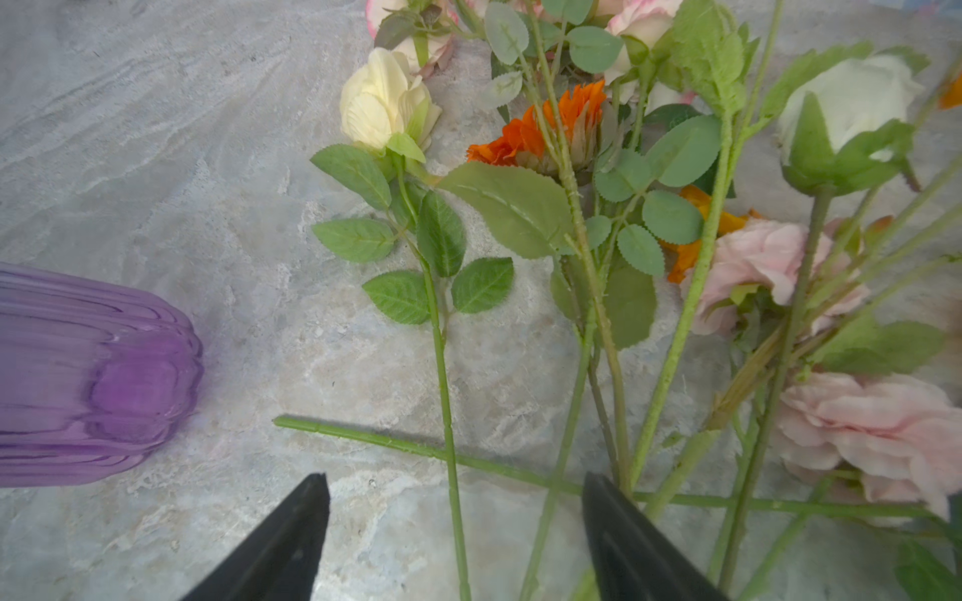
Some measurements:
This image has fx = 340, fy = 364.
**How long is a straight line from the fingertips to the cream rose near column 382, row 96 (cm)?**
23.3 cm.

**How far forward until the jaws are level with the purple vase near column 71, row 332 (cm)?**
8.6 cm.

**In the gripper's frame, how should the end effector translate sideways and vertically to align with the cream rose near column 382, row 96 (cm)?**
4.7 cm to the left and 10.0 cm up.

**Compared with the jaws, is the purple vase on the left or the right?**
Left.

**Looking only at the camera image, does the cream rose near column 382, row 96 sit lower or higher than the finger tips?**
Higher.

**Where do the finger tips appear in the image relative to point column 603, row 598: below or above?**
Above.

